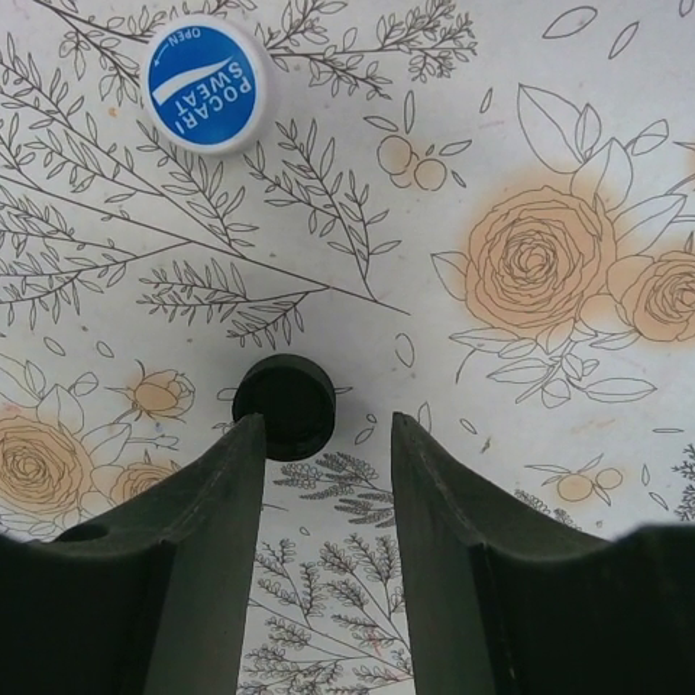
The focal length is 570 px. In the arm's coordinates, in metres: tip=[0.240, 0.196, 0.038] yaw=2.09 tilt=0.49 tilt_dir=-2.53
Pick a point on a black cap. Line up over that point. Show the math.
Black cap: at (285, 406)
Spot straight below the gripper: (332, 396)
Gap right in the image ≈ -0.014 m
Gap up in the image ≈ -0.004 m
Image right, in the arm's axes = (cos(yaw), sin(yaw)) = (cos(2.09), sin(2.09)) = (-0.496, 0.868)
Image up, in the arm's axes = (-sin(yaw), cos(yaw)) = (-0.868, -0.496)
Move = gap right * image right + gap up * image up = -0.014 * (-0.496, 0.868) + (-0.004) * (-0.868, -0.496) = (0.010, -0.010) m
New position = tip + move = (0.240, 0.196) + (0.010, -0.010) = (0.250, 0.186) m
Length of the move = sqrt(0.010^2 + (-0.010)^2) = 0.014 m
Lined up already (within 0.02 m)? 0.014 < 0.02, so yes
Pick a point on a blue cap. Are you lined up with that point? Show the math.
Blue cap: at (206, 84)
Spot straight below the gripper: (332, 396)
Gap right in the image ≈ -0.028 m
Gap up in the image ≈ 0.082 m
Image right, in the arm's axes = (cos(yaw), sin(yaw)) = (cos(2.09), sin(2.09)) = (-0.496, 0.868)
Image up, in the arm's axes = (-sin(yaw), cos(yaw)) = (-0.868, -0.496)
Move = gap right * image right + gap up * image up = -0.028 * (-0.496, 0.868) + 0.082 * (-0.868, -0.496) = (-0.057, -0.065) m
New position = tip + move = (0.240, 0.196) + (-0.057, -0.065) = (0.183, 0.131) m
Length of the move = sqrt((-0.057)^2 + (-0.065)^2) = 0.086 m
Lined up (within 0.02 m)? 0.086 >= 0.02, so no
